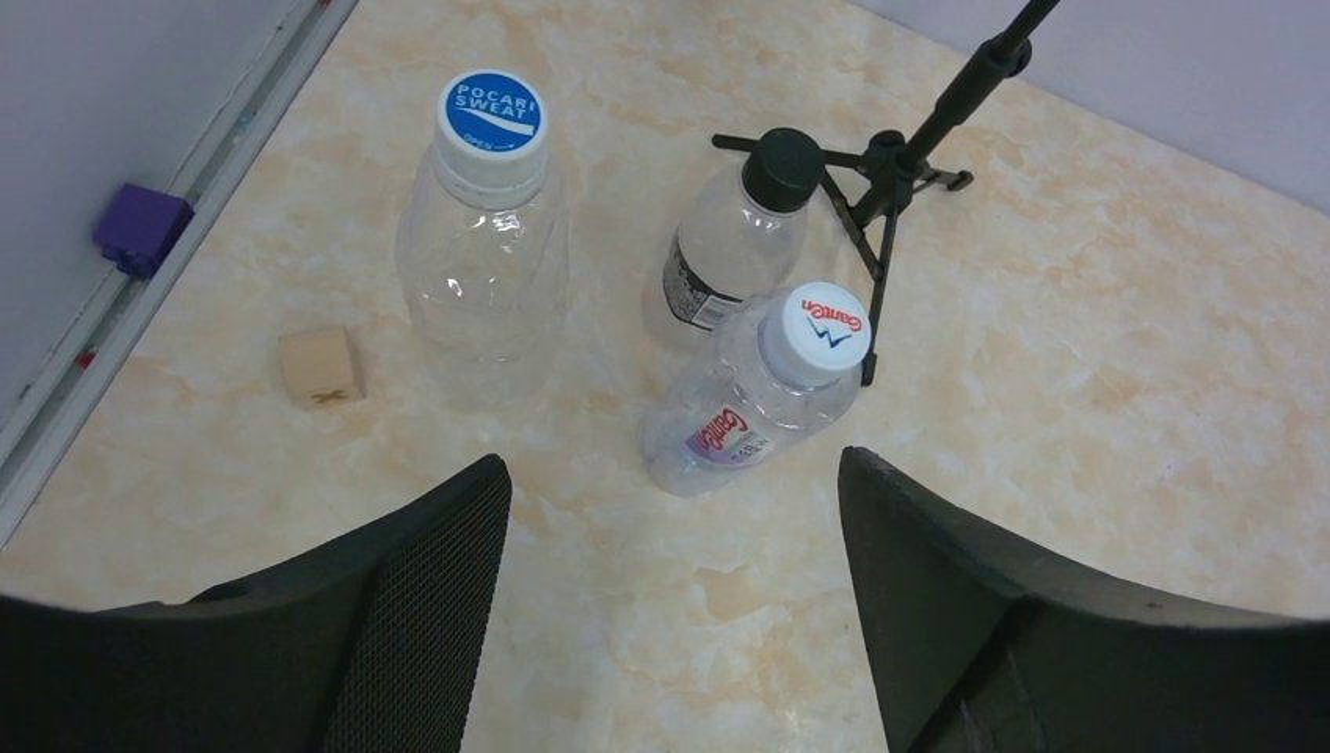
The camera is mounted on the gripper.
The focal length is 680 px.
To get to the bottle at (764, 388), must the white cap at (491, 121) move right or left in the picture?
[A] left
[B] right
[B] right
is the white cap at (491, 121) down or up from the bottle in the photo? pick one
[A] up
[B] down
[A] up
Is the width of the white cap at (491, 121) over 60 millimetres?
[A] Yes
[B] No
[B] No
